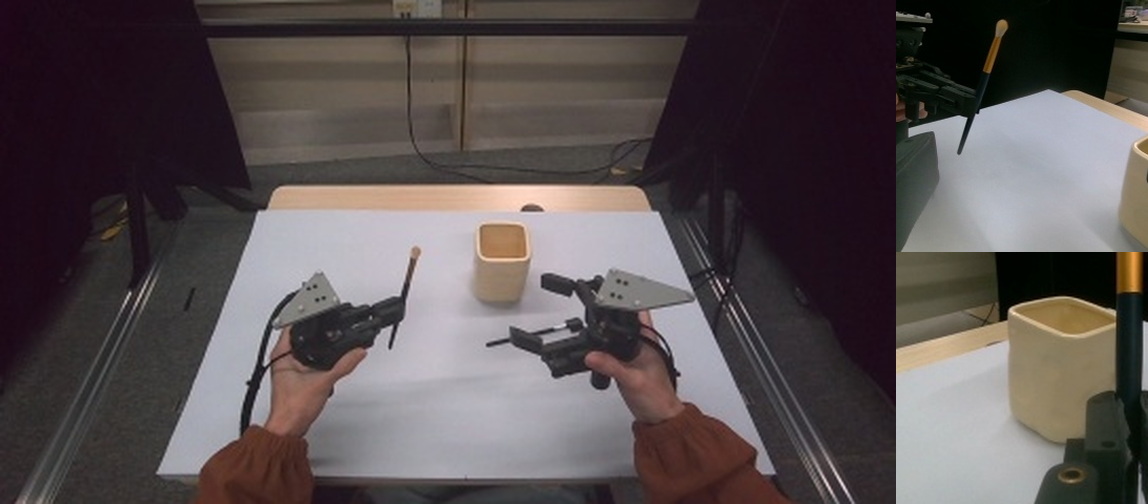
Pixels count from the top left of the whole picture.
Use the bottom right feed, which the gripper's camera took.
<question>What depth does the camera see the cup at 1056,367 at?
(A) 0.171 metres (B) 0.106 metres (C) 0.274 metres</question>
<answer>C</answer>
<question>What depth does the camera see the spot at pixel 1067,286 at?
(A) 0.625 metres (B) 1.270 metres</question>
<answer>B</answer>
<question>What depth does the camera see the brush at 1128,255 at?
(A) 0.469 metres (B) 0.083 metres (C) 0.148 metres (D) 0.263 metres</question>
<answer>B</answer>
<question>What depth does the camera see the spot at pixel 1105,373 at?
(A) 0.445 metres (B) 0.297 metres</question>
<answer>B</answer>
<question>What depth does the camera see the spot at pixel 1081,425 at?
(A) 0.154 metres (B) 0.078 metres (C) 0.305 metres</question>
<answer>C</answer>
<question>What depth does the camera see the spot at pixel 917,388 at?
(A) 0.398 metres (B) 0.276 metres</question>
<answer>A</answer>
